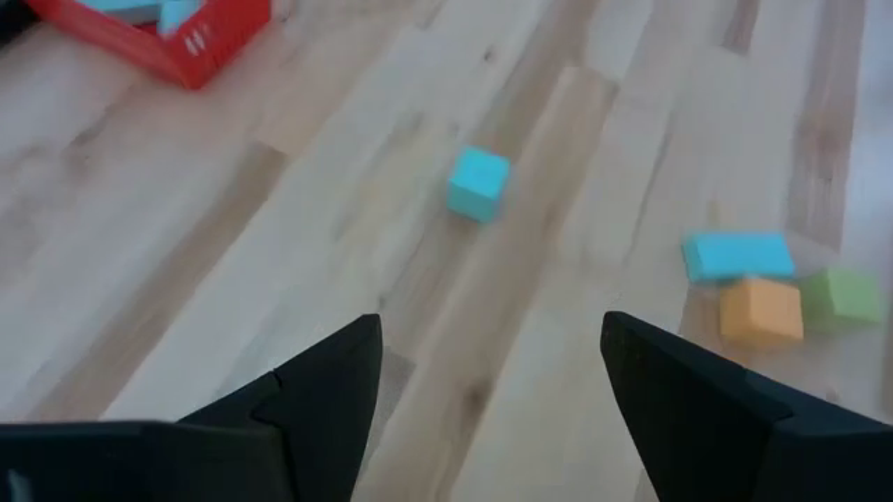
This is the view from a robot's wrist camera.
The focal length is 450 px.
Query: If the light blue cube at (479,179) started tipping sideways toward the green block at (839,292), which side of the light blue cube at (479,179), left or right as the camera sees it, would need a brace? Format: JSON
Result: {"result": "right"}
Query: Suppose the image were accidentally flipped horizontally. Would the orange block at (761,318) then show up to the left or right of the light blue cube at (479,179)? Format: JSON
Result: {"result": "left"}
